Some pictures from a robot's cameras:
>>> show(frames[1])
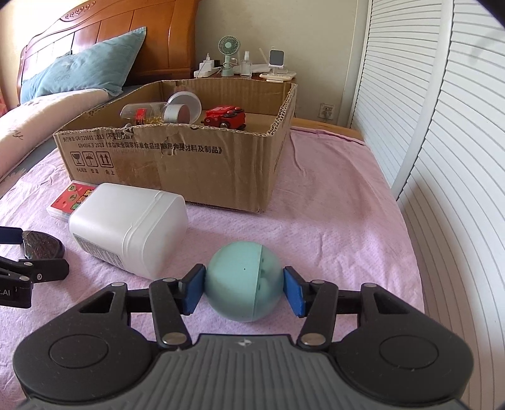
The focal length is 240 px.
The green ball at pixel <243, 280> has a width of four centimetres.
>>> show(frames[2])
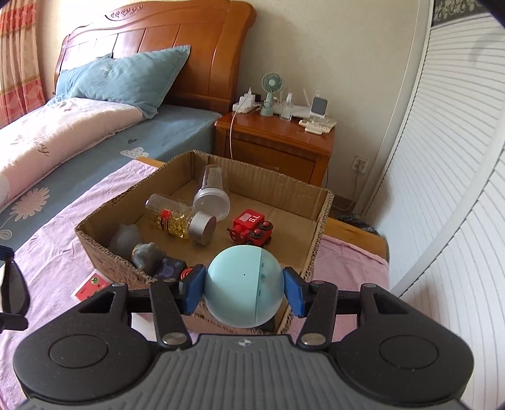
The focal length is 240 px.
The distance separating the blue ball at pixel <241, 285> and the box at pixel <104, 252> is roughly seventeen centimetres.
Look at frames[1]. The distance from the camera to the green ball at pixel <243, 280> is eleven centimetres.
